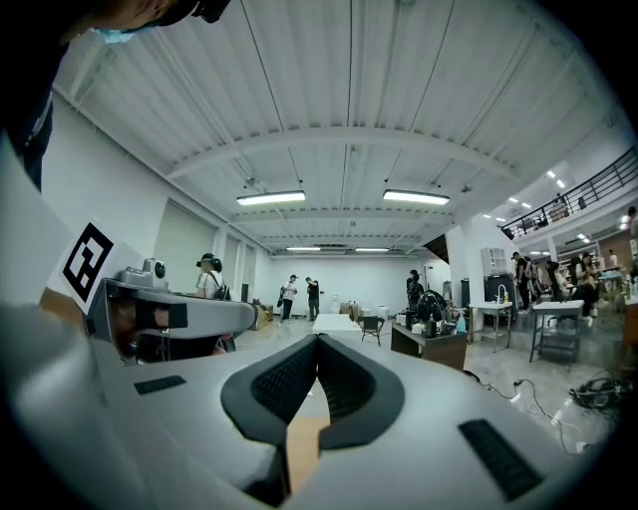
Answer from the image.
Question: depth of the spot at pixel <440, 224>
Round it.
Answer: 334 cm

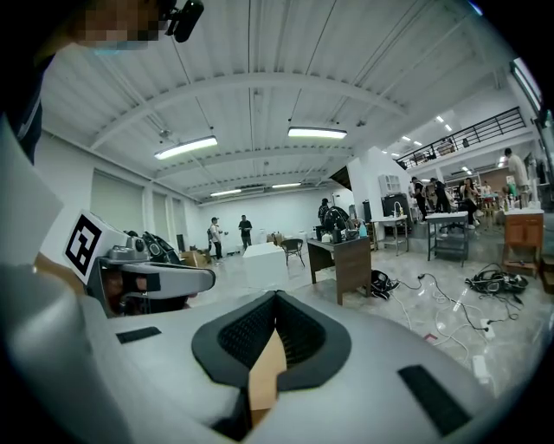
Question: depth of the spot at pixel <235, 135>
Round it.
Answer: 217 cm

